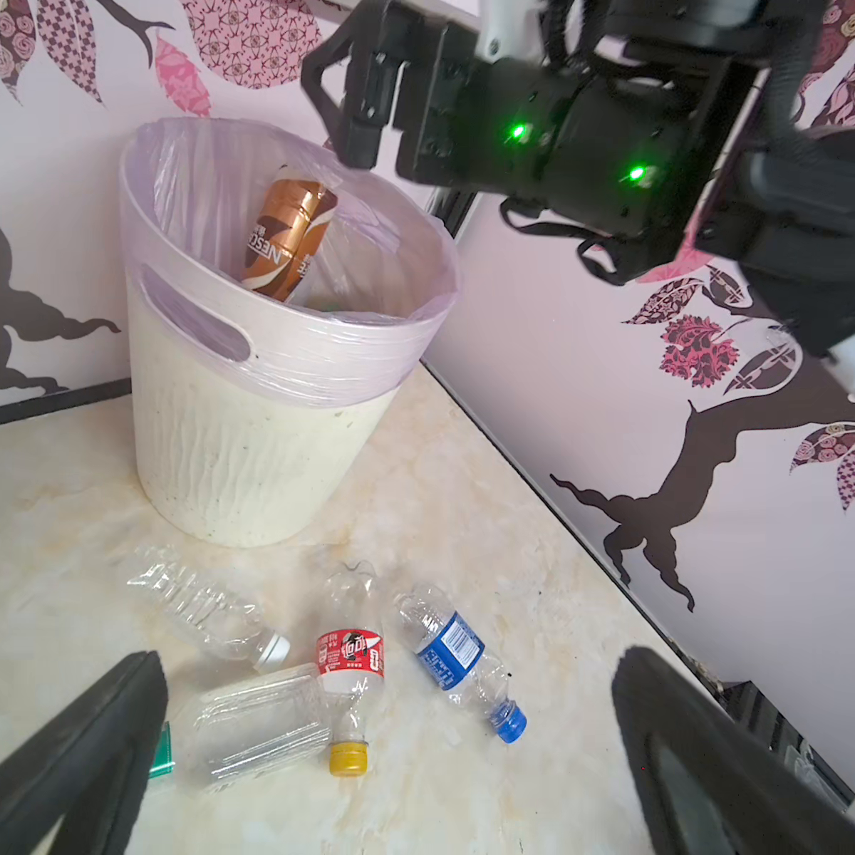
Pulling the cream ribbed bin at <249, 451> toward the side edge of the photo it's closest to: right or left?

left

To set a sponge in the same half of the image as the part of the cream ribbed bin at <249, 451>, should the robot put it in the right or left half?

left

